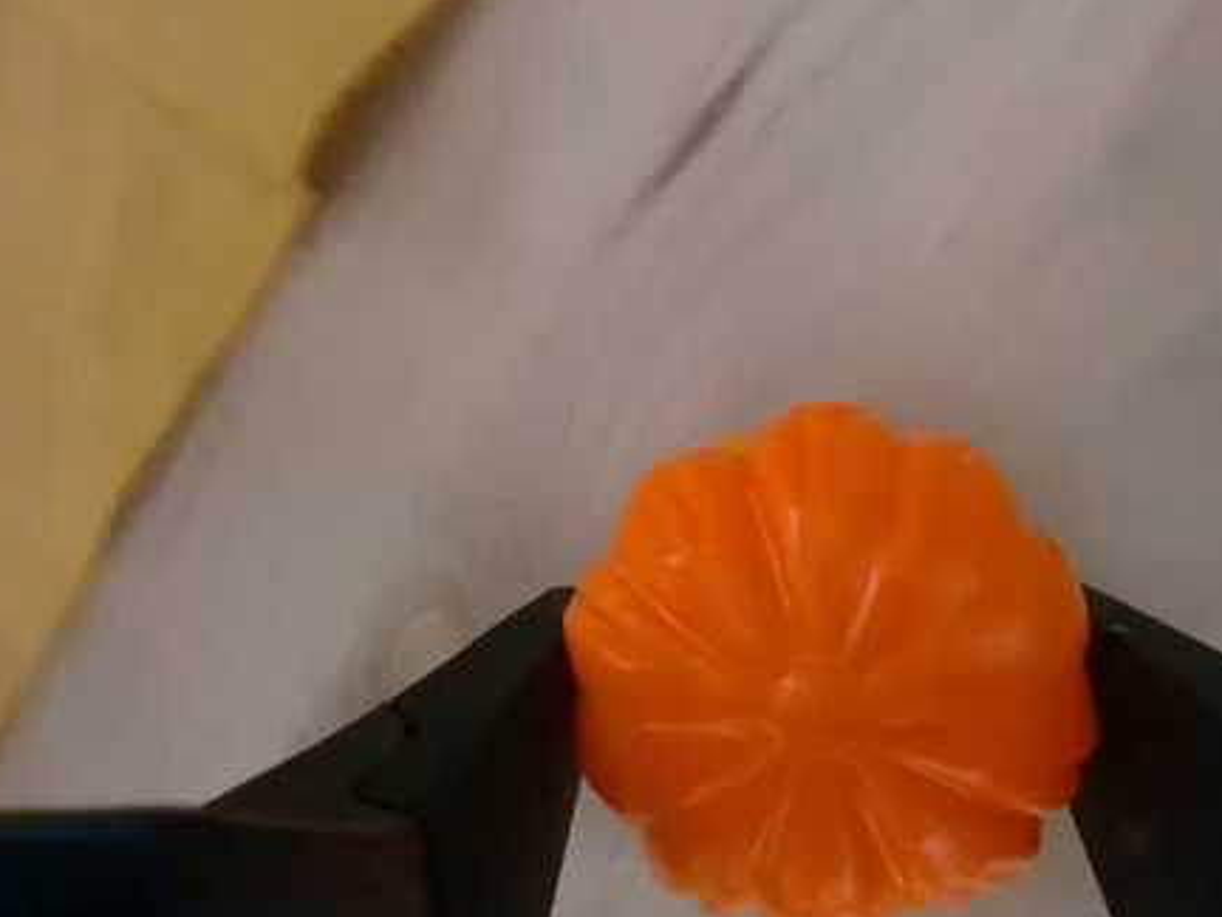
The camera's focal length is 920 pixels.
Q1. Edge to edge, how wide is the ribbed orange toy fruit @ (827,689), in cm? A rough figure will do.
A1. 5 centimeters wide.

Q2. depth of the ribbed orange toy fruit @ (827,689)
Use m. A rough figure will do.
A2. 0.08 meters from the camera.

